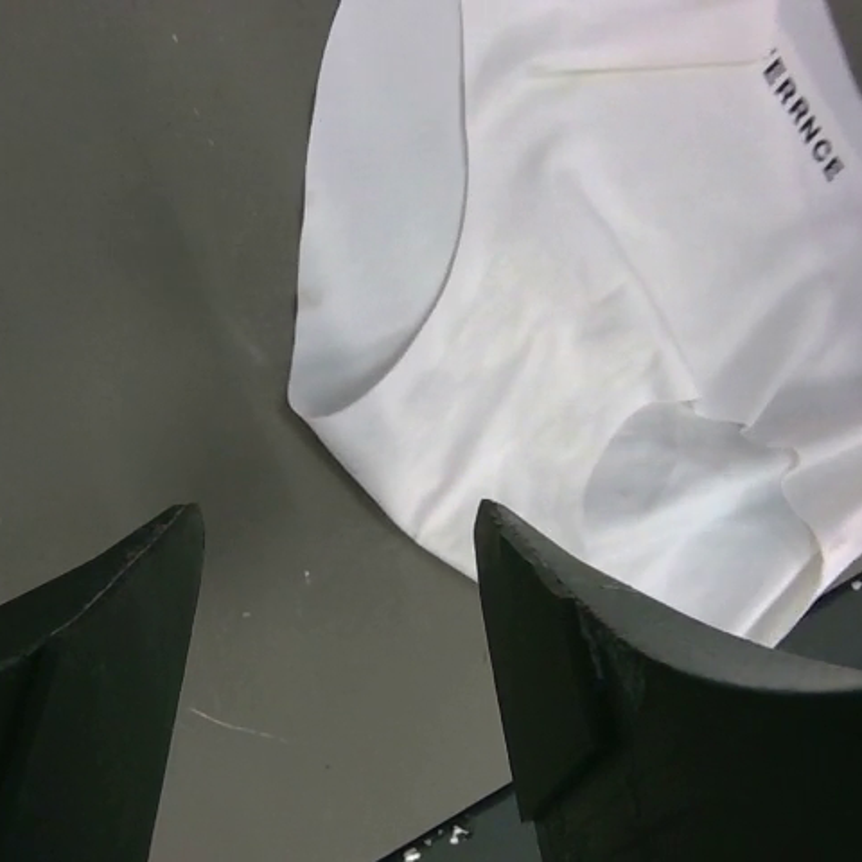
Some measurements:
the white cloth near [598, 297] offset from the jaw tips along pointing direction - 99 mm
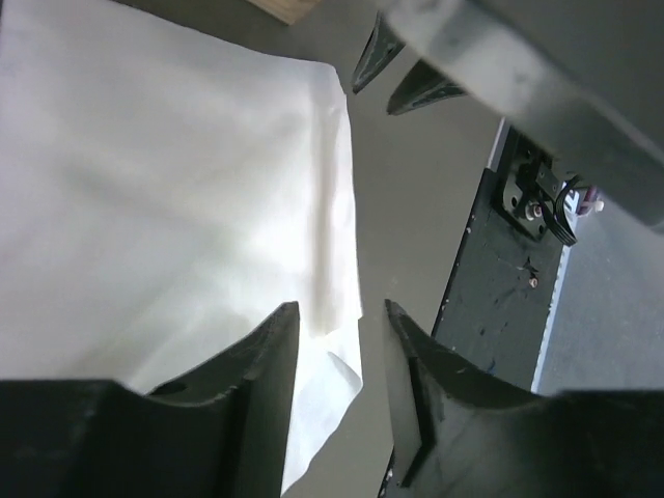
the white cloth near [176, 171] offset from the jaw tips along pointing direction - 44 mm
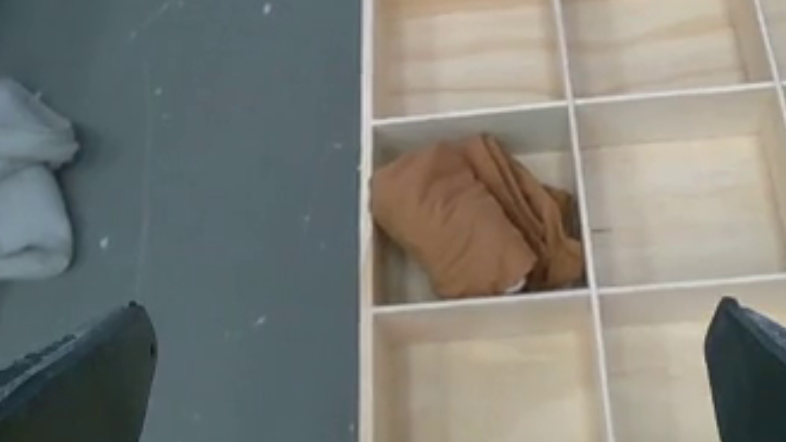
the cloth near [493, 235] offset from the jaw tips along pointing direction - 199 mm
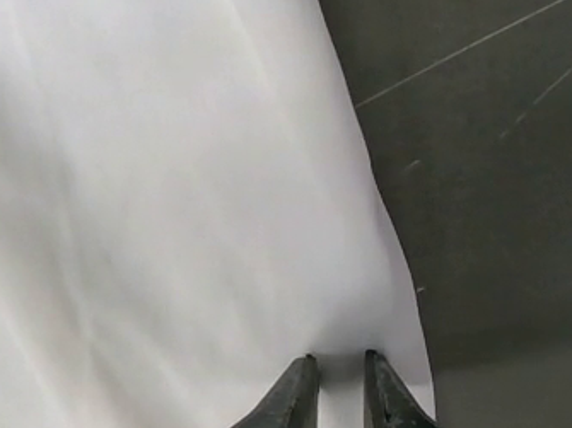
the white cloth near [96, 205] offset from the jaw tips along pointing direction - 13 mm
